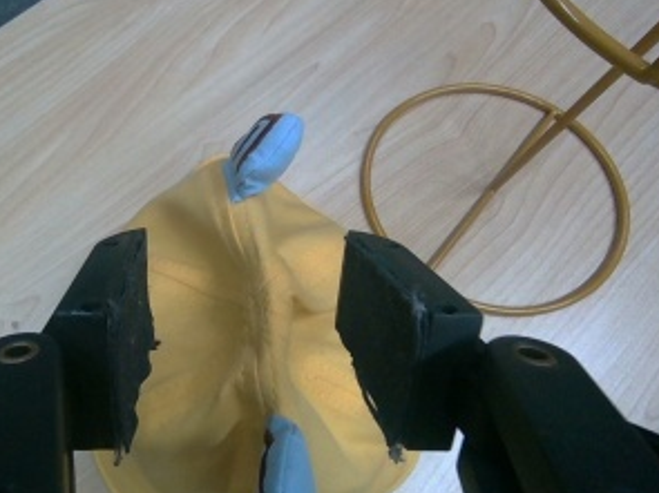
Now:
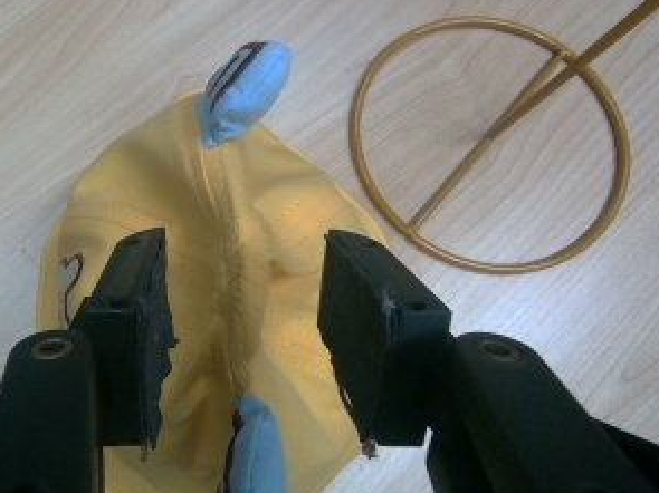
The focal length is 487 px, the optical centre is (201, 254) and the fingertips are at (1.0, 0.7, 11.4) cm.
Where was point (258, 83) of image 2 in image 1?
[276, 147]
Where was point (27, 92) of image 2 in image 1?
[69, 161]
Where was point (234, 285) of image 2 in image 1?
[261, 318]
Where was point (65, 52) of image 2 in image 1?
[102, 126]
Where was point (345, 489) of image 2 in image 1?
out of view
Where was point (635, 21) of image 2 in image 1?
[612, 78]
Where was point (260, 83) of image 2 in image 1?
[278, 147]
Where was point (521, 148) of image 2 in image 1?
[523, 198]
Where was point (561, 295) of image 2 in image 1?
[576, 335]
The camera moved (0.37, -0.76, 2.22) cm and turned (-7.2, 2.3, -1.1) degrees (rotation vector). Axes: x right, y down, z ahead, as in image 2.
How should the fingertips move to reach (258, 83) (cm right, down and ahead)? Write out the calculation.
In image 1: (276, 147)
Lens distortion: small
Without the rotation = (276, 147) rotated by (7.2, -2.3, 1.1) degrees = (261, 83)
Disparity in x = 261 − 258 = 3 px, too small to triangulate
Estimated depth ≈ 14.6 cm
Right of the camera = (x − centre x) × depth / focal length = (258 − 201) × 14.6 / 487 = 1.7 cm
Down from the camera = (y − centre y) × depth / focal length = (83 − 254) × 14.6 / 487 = -5.1 cm
From the fingertips = (right, down, depth) − fingertips = (1.7, -5.1, 14.6) − (1.0, 0.7, 11.4) = (0.7, -5.8, 3.2) cm
If I closed now, would that point be between the fingertips? no
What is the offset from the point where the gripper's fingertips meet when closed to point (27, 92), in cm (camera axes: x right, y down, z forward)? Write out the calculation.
In image 1: (69, 161)
Lens distortion: small
Without the rotation = (69, 161) rotated by (7.2, -2.3, 1.1) degrees = (45, 91)
Disparity in x = 45 − 27 = 18 px
Pixels from centre = 45 − 201 = -156 px
Depth = (focal length × move right − pixels from centre × move ahead) / disparity = (487 × 0.37 − (-156) × 2.22) / 18 = (180.19 − (-346.32)) / 18 = 526.51 / 18 = 29.3 cm
Right of the camera = (x − centre x) × depth / focal length = (27 − 201) × 29.3 / 487 = -10.5 cm
Down from the camera = (y − centre y) × depth / focal length = (92 − 254) × 29.3 / 487 = -9.7 cm
From the fingertips = (right, down, depth) − fingertips = (-10.5, -9.7, 29.3) − (1.0, 0.7, 11.4) = (-11.5, -10.4, 17.9) cm
If I closed now, would that point be between the fingertips? no
